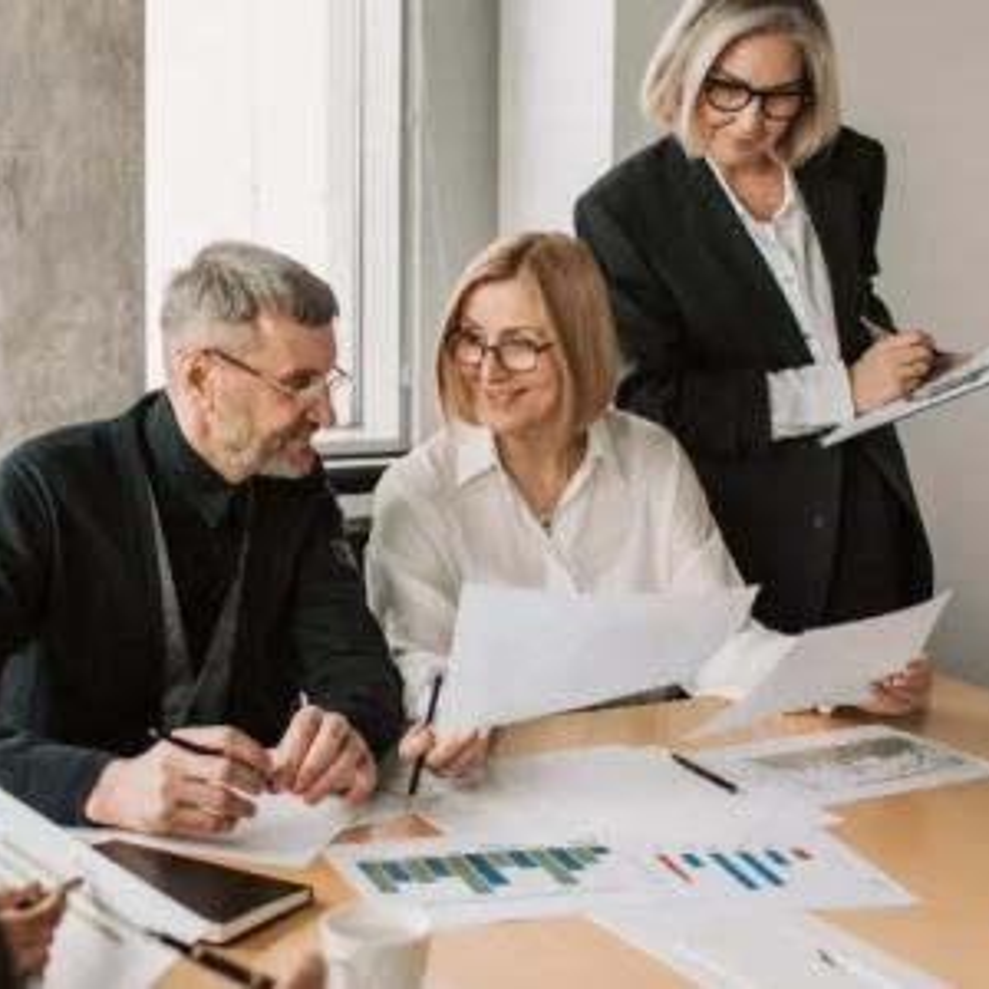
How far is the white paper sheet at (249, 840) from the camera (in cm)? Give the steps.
Opposite edges: (79, 831), (343, 830)
Physical size across the line of sight ≈ 23.8 cm
Size in pixels = √((343 − 79)² + (831 − 830)²) = 264 px
Focal length ≈ 1740 px
Distance = focal length × physical size ÷ size in pixels = 1740 × 23.8 ÷ 264 = 156.9 cm
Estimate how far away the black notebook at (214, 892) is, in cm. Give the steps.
Opposite edges: (88, 845), (311, 901)
Physical size across the line of sight ≈ 18.3 cm
Size in pixels = √((311 − 88)² + (901 − 845)²) = 230 px
Distance = focal length × physical size ÷ size in pixels = 1740 × 18.3 ÷ 230 = 138.4 cm
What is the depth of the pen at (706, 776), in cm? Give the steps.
Opposite edges: (671, 754), (740, 792)
Physical size across the line of sight ≈ 8.0 cm
Size in pixels = √((740 − 671)² + (792 − 754)²) = 79 px
Distance = focal length × physical size ÷ size in pixels = 1740 × 8.0 ÷ 79 = 176.2 cm
